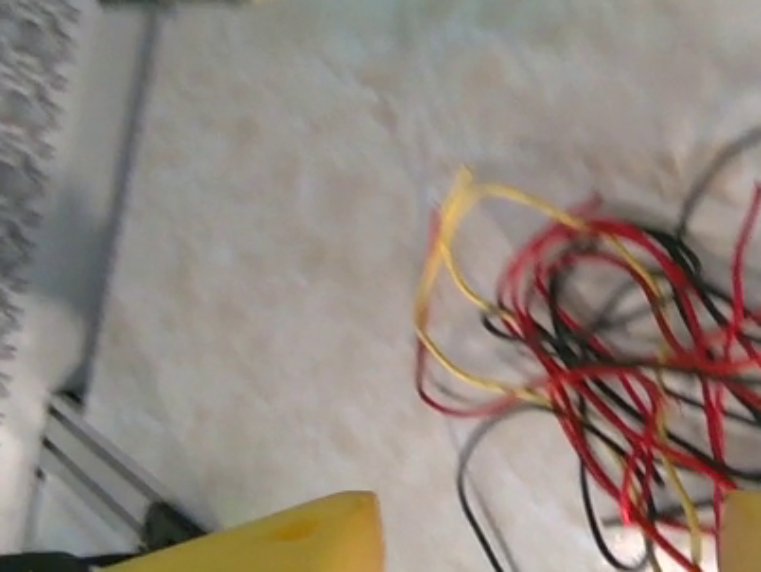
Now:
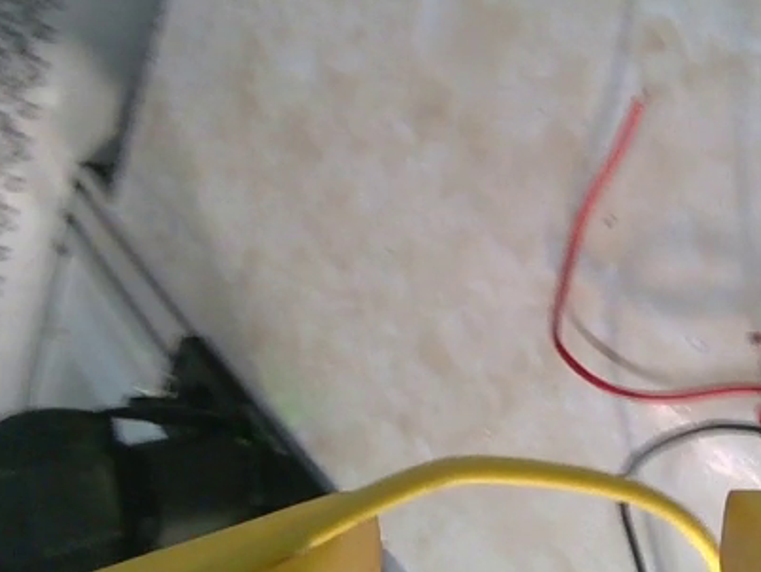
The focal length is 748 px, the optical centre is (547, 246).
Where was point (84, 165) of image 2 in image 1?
[57, 393]
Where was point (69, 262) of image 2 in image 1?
[45, 482]
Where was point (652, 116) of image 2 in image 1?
[452, 217]
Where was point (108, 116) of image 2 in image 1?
[76, 349]
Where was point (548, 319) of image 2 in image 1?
[413, 380]
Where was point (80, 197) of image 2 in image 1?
[55, 421]
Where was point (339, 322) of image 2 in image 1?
[273, 443]
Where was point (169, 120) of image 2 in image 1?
[126, 330]
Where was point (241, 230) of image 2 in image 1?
[190, 398]
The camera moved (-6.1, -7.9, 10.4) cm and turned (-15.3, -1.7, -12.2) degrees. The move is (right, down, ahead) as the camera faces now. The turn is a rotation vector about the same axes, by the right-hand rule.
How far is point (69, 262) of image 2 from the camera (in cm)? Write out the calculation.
Match in image 1: (45, 482)
Lens distortion: too large to triangulate
Depth by eye: about 58.8 cm
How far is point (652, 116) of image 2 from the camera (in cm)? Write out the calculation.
Match in image 1: (452, 217)
Lens distortion: small
Without the rotation = (452, 217) rotated by (15.3, 1.7, 12.2) degrees = (501, -7)
Parallax in x = 501 - 652 = -151 px
Pixels from centre = 501 - 547 = -46 px
Depth = (focal length * move right - pixels from centre * move ahead) / parallax = (748 * (-6.1) - (-46) * 10.4) / (-151) = (-4562.8 - (-478.4)) / (-151) = -4084.4 / (-151) = 27.0 cm
